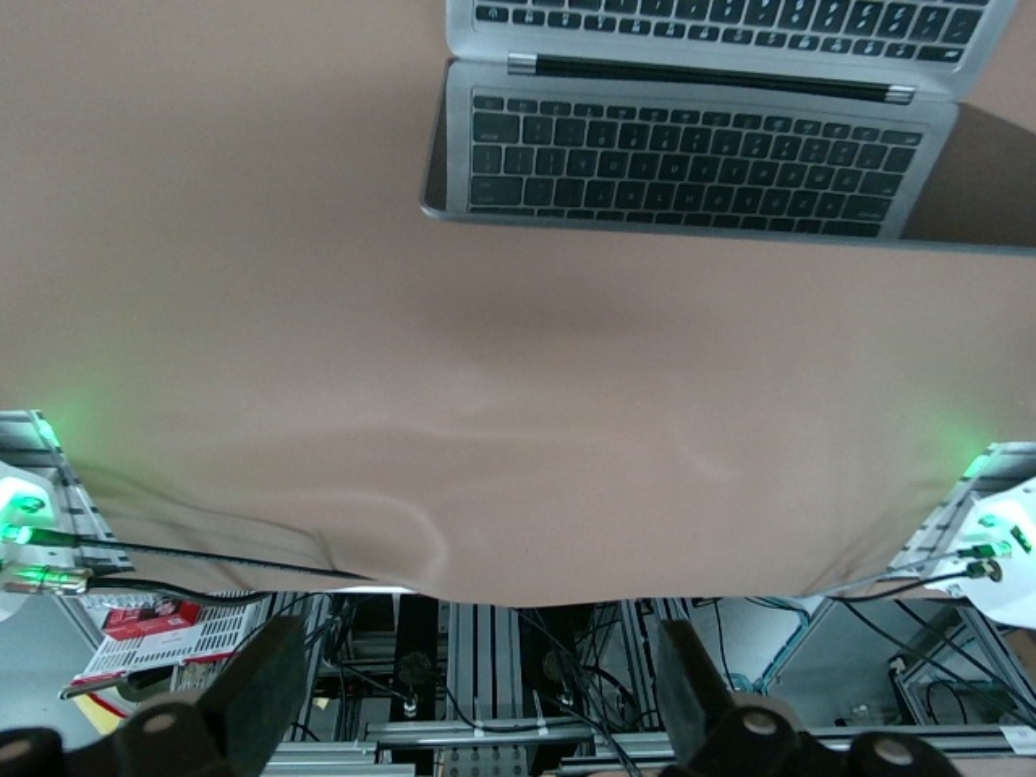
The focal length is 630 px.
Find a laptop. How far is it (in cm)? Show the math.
Pixel: (703, 117)
Opposite edges: (437, 120), (955, 120)
Size in the image = 955 - 437 = 518 px
Physical size ≈ 30.9 cm
Depth = focal length · physical size / size in the image = 630 · 30.9 / 518 = 37.6 cm
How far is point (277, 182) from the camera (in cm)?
37.8
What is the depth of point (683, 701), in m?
0.124
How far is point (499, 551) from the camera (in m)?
0.632
